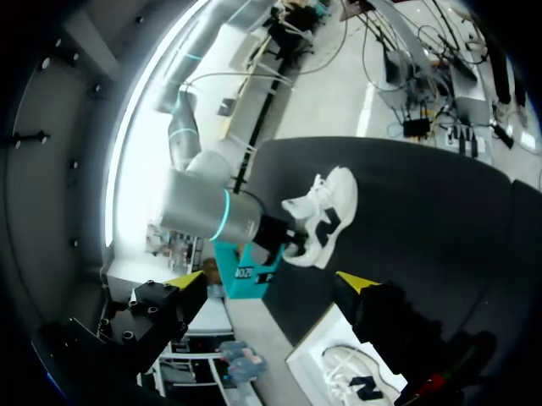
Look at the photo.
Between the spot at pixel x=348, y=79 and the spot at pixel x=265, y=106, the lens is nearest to the spot at pixel x=348, y=79.
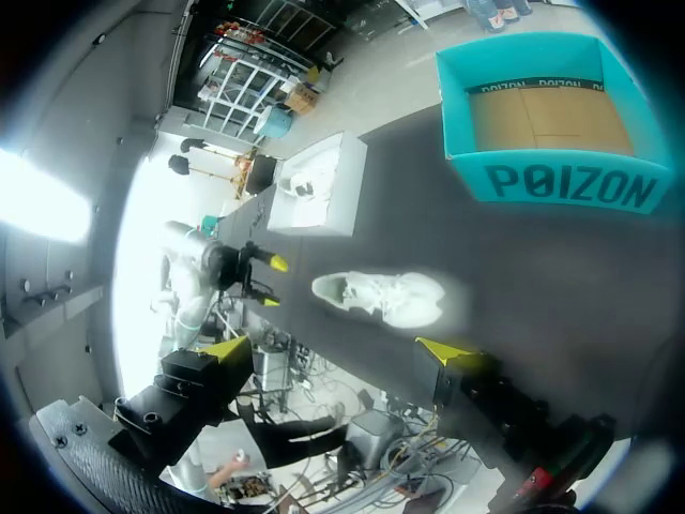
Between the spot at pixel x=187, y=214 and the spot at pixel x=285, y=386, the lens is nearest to the spot at pixel x=285, y=386.
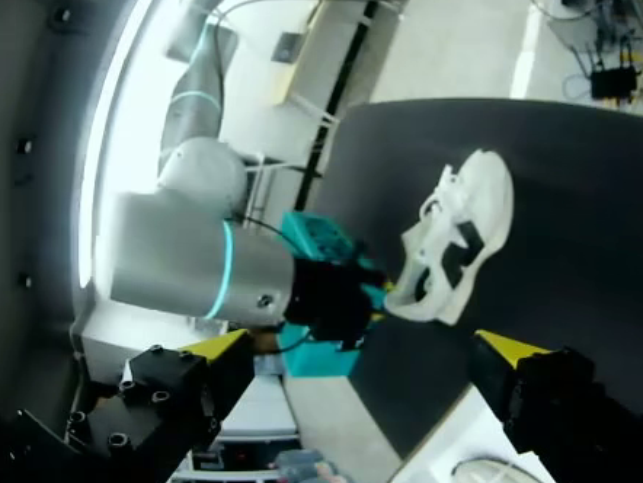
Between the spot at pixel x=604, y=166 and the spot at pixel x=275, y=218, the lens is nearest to the spot at pixel x=604, y=166.
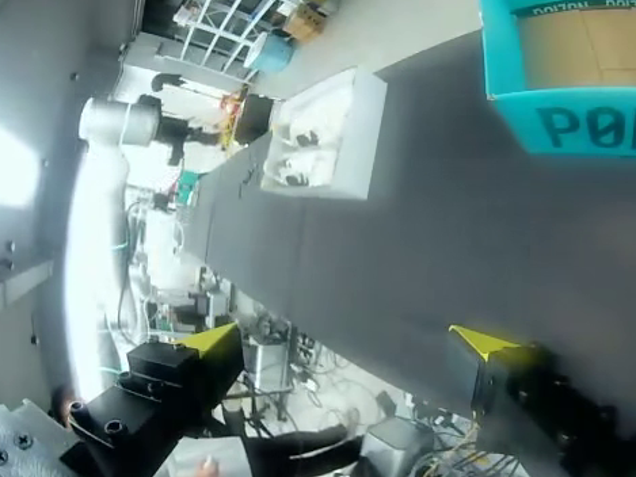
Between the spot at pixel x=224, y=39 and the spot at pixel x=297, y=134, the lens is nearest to the spot at pixel x=297, y=134.
